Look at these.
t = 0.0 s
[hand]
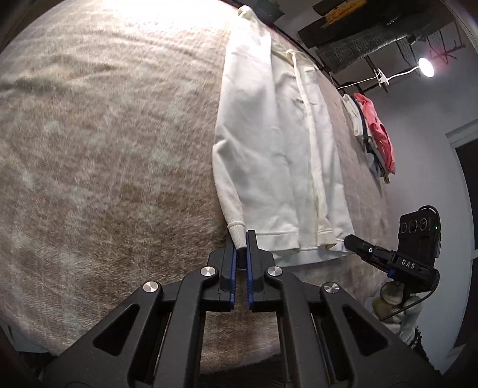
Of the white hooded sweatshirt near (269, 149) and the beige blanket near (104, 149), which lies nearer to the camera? The beige blanket.
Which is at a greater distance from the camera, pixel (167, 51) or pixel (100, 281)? Pixel (167, 51).
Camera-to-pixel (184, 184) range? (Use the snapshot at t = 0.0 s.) 11.9cm.
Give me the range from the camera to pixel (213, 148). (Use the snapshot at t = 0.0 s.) 13.3cm.
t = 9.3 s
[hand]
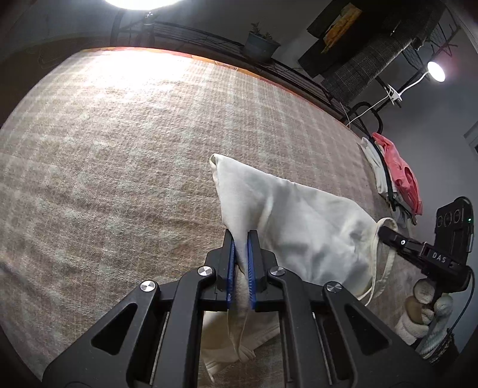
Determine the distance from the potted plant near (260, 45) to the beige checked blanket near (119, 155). 73.1cm.
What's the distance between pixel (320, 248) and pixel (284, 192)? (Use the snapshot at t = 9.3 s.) 7.3cm.
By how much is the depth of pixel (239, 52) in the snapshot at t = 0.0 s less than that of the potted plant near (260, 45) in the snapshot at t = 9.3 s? 38.2cm.
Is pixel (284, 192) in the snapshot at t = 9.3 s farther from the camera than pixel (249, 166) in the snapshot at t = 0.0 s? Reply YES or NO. YES.
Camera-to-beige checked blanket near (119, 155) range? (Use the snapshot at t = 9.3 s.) 15.0cm.
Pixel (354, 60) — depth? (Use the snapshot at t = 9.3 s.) 47.4cm.
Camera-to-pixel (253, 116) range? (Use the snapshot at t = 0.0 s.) 17.3cm.
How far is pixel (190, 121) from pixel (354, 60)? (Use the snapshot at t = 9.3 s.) 71.0cm.
